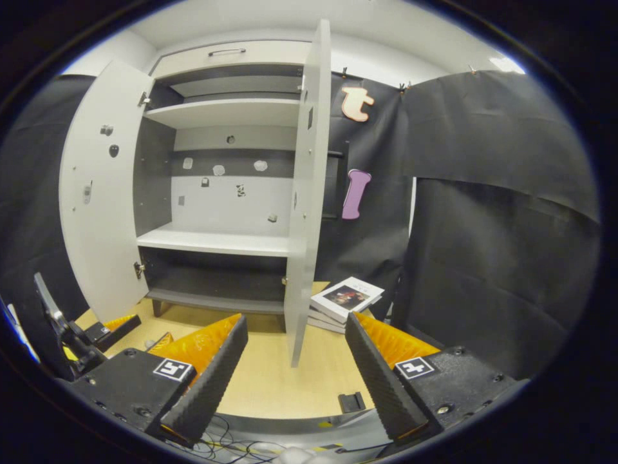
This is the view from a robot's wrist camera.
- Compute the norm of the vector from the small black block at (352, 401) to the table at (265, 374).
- 26.4cm
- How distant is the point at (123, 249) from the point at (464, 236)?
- 121.6cm
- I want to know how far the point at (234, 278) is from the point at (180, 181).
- 50.1cm
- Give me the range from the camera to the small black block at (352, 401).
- 36.3cm
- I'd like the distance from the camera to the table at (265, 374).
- 46.3cm
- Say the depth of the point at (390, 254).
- 121.8cm
